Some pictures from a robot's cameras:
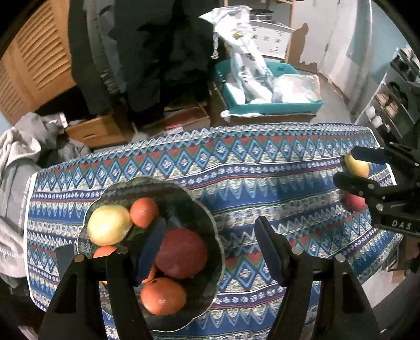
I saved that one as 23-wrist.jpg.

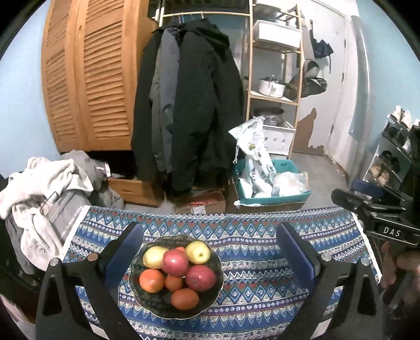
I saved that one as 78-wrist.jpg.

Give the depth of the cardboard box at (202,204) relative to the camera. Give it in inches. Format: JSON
{"estimate_in": 35.7}

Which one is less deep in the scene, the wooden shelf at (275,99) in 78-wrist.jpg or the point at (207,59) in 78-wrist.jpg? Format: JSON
{"estimate": "point at (207,59) in 78-wrist.jpg"}

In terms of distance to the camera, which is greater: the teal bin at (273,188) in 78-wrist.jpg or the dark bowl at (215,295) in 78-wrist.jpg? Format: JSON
{"estimate": "teal bin"}

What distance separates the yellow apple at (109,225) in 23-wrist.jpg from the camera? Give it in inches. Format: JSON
{"estimate_in": 7.6}

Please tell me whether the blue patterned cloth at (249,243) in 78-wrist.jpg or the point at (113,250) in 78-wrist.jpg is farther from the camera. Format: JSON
{"estimate": "blue patterned cloth at (249,243) in 78-wrist.jpg"}

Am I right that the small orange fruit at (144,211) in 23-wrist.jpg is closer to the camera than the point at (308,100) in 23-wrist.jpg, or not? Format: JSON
{"estimate": true}

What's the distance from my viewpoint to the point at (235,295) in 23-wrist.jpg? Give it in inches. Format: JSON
{"estimate_in": 7.2}

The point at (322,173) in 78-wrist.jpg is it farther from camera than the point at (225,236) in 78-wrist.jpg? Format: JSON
{"estimate": true}

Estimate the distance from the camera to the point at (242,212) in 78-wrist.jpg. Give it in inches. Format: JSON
{"estimate_in": 26.5}

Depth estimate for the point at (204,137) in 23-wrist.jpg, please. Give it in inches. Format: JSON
{"estimate_in": 12.0}

